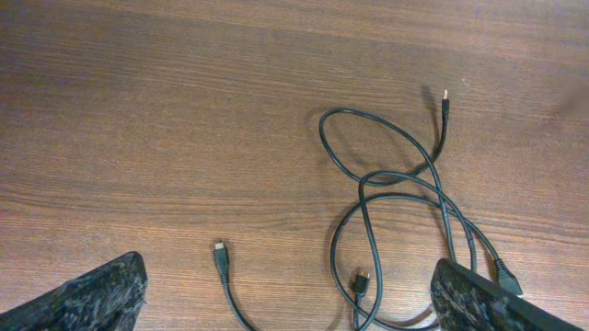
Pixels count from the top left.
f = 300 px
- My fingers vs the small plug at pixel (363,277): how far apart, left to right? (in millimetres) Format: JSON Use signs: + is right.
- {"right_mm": 80}
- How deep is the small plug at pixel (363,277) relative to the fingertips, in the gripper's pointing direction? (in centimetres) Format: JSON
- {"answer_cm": 18.6}
